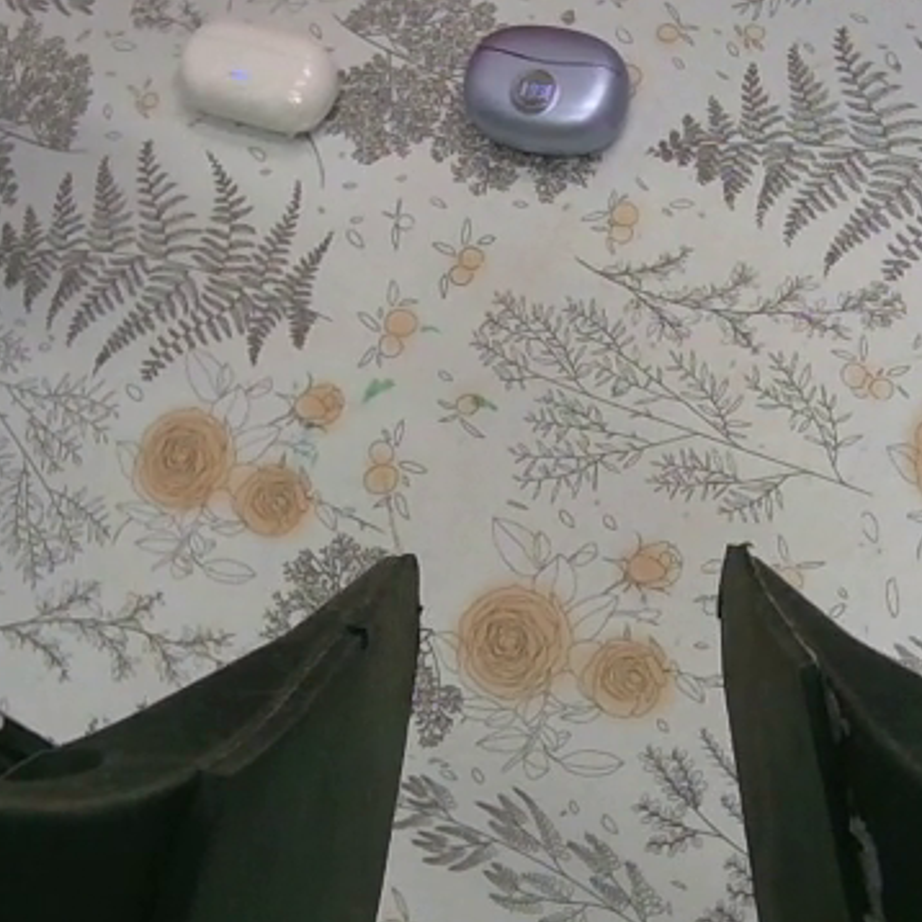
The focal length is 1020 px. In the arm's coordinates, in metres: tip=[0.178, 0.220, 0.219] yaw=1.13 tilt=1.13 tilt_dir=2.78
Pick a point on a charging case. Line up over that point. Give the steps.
Charging case: pixel (258, 73)
Going straight down, the gripper lands at: (667, 657)
Gap right in the image ≈ -0.153 m
Gap up in the image ≈ 0.222 m
Image right, in the arm's axes = (cos(yaw), sin(yaw)) = (cos(1.13), sin(1.13)) = (0.427, 0.904)
Image up, in the arm's axes = (-sin(yaw), cos(yaw)) = (-0.904, 0.427)
Move = gap right × image right + gap up × image up = -0.153 × (0.427, 0.904) + 0.222 × (-0.904, 0.427) = (-0.266, -0.044) m
New position = tip + move = (0.178, 0.220) + (-0.266, -0.044) = (-0.088, 0.176) m
Distance to move = √((-0.266)² + (-0.044)²) = 0.270 m
Lined up to begin with (within 0.02 m)? 0.270 ≥ 0.02, so no
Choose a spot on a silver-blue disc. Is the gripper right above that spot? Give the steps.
Silver-blue disc: pixel (547, 88)
Going straight down, the gripper lands at: (667, 657)
Gap right in the image ≈ -0.038 m
Gap up in the image ≈ 0.202 m
Image right, in the arm's axes = (cos(yaw), sin(yaw)) = (cos(1.13), sin(1.13)) = (0.427, 0.904)
Image up, in the arm's axes = (-sin(yaw), cos(yaw)) = (-0.904, 0.427)
Move = gap right × image right + gap up × image up = -0.038 × (0.427, 0.904) + 0.202 × (-0.904, 0.427) = (-0.199, 0.052) m
New position = tip + move = (0.178, 0.220) + (-0.199, 0.052) = (-0.021, 0.272) m
Distance to move = √((-0.199)² + 0.052²) = 0.206 m
Lined up (within 0.02 m)? 0.206 ≥ 0.02, so no
